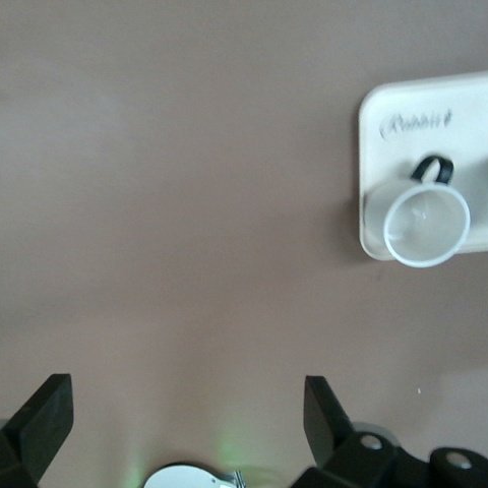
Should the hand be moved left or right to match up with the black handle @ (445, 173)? Right
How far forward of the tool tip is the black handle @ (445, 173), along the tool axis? Around 12.4 inches
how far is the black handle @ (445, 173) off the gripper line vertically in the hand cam 4.9 inches up
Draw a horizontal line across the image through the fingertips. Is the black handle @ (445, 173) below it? No
